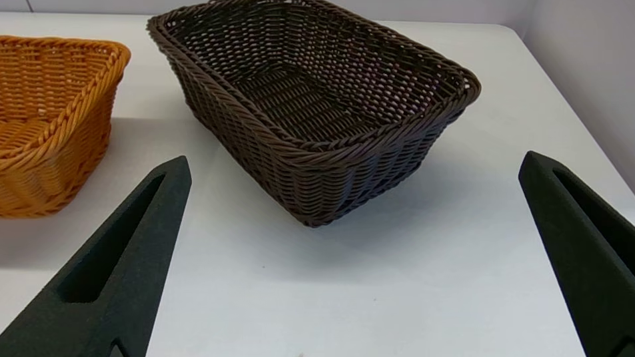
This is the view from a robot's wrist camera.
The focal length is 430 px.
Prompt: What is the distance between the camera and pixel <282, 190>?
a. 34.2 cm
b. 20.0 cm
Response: a

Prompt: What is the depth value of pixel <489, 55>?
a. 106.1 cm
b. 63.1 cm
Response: b

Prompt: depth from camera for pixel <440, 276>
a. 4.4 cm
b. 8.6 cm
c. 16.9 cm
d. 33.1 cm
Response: d

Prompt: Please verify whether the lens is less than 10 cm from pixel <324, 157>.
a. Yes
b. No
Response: b

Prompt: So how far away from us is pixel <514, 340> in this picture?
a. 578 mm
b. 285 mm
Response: b

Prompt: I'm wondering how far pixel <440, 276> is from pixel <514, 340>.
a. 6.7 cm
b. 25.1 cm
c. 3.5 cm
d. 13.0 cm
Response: a

